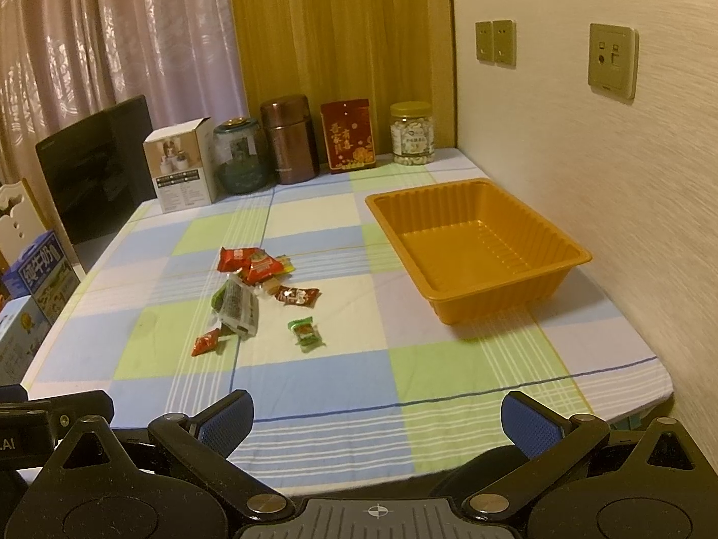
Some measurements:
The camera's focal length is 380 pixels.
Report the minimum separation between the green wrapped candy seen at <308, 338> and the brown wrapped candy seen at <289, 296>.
About 4 centimetres

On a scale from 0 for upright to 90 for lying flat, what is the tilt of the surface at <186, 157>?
About 1°

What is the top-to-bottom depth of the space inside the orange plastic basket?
About 6 centimetres

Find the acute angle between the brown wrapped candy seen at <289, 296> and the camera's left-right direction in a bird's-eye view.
About 8°

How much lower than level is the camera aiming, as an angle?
About 34°

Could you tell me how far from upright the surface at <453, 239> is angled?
About 89°

